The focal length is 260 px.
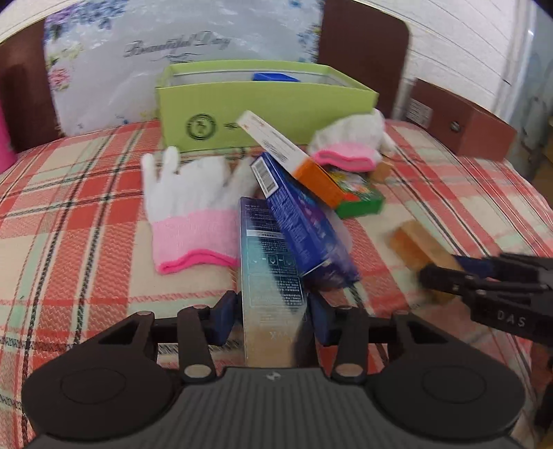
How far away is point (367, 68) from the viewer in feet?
1.317

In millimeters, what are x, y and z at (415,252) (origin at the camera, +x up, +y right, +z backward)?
(-16, 122, -196)

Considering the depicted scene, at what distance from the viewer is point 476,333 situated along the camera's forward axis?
15.5cm

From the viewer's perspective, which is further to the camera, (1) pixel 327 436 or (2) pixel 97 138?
(2) pixel 97 138

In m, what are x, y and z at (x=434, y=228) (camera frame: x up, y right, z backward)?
(0.006, 0.181, -0.246)

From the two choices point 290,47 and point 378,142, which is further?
point 290,47

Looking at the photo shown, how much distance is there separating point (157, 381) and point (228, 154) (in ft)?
0.900

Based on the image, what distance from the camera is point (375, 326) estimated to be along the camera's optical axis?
0.288 ft

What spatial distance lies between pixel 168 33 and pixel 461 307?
51.2 centimetres

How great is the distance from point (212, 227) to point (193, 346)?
14.5cm

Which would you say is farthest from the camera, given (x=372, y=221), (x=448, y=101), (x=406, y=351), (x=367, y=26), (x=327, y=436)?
(x=448, y=101)

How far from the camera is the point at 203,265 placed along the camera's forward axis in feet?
0.603

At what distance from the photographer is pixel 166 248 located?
0.605 feet

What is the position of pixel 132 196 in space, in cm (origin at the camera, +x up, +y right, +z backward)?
(3.8, -13.9, -22.8)

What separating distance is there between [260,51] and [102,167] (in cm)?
30.3

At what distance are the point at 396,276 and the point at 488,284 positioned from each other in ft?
0.268

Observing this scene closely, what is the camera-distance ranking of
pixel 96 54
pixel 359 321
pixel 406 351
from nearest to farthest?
1. pixel 406 351
2. pixel 359 321
3. pixel 96 54

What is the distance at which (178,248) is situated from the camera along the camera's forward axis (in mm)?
185

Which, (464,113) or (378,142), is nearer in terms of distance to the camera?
(378,142)

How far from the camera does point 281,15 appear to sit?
1.001ft

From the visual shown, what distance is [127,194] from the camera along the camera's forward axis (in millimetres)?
229

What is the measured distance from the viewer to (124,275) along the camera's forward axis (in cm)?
16.9

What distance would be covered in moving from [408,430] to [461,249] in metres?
0.262
